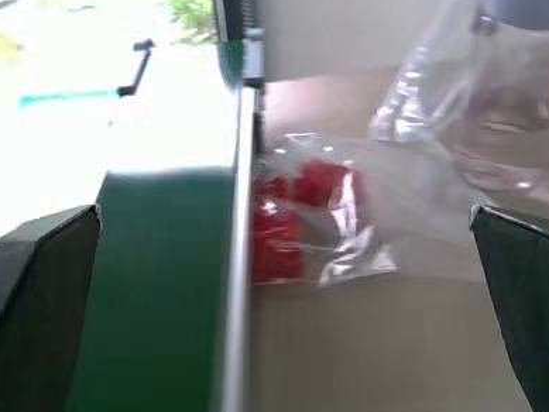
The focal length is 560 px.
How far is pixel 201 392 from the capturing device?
209 millimetres

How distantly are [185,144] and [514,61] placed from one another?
0.204 m

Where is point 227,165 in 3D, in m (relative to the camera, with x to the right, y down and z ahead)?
(-0.027, -0.023, 0.321)

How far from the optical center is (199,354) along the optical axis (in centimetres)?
22.3

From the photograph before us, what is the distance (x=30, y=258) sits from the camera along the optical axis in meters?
0.071

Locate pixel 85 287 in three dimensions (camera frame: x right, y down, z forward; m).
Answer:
(-0.032, 0.014, 0.092)

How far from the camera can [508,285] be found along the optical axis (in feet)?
0.305

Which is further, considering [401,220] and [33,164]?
[33,164]

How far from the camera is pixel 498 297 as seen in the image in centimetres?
9.7

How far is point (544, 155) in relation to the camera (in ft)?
1.206

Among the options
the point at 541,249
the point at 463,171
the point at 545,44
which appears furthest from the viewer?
the point at 463,171

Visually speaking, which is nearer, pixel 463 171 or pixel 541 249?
pixel 541 249

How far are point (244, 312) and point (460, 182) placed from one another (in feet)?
0.697

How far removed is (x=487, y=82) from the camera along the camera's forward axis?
1.162ft

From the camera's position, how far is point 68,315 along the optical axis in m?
0.083

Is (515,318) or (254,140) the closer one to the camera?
(515,318)

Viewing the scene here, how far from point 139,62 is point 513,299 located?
15.71 inches

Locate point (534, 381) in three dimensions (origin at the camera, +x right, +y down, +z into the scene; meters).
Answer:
(0.038, 0.026, 0.084)

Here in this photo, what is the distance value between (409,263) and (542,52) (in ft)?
0.470

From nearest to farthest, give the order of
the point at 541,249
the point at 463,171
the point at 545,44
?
the point at 541,249, the point at 545,44, the point at 463,171

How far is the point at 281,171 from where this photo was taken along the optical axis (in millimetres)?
355

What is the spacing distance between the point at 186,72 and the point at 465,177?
21.6 cm

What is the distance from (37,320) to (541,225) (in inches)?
2.93
